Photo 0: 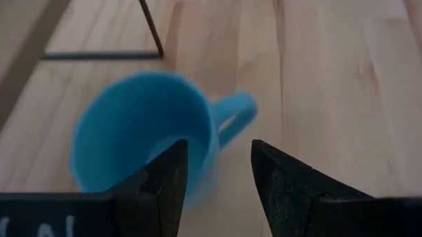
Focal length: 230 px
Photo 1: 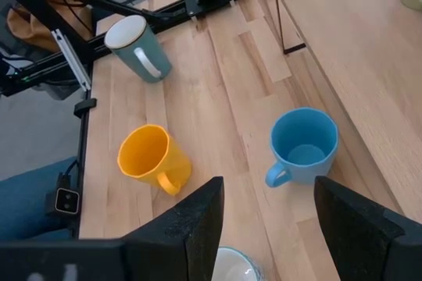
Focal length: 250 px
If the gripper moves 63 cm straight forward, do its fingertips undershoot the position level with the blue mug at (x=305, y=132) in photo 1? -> nope
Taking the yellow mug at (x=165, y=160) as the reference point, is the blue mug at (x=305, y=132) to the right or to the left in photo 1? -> right
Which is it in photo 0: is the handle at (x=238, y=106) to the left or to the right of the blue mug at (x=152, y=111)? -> right
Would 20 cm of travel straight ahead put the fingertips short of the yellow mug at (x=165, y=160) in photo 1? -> yep
